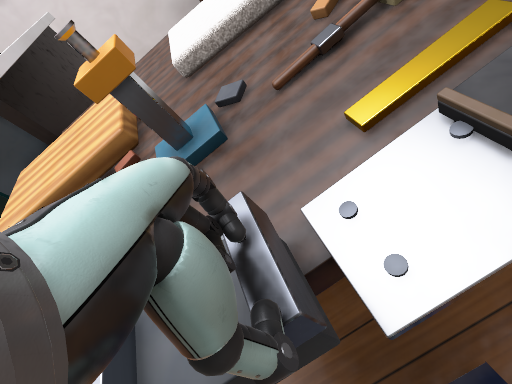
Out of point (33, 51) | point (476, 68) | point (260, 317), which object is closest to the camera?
point (260, 317)

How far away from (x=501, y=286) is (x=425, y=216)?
0.819 metres

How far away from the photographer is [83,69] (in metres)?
0.352

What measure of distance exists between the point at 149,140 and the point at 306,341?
1.695 ft

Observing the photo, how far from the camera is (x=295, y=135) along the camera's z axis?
1.165 feet

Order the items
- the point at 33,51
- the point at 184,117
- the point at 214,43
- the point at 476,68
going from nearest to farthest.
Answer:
the point at 476,68
the point at 184,117
the point at 214,43
the point at 33,51

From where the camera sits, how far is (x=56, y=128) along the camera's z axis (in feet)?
3.366

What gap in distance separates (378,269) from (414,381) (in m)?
0.797

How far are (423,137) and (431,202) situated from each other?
0.065 metres

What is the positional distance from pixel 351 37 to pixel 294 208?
0.271m

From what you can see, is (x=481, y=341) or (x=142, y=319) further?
(x=481, y=341)

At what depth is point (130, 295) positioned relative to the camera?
0.066m

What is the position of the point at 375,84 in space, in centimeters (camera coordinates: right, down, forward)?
(13.7, -12.4, 32.7)

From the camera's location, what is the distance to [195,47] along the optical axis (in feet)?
1.985

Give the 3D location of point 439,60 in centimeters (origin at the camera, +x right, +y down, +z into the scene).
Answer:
(18.1, -13.0, 28.1)

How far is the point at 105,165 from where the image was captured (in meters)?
0.601

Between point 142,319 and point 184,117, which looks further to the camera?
point 184,117

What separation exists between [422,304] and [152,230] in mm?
184

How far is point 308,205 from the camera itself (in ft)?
0.901

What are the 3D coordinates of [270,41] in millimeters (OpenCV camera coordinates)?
(27, -278, 526)

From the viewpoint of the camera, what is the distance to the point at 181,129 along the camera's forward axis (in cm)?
42.9

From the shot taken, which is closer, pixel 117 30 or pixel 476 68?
pixel 476 68

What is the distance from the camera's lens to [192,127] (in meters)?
0.465
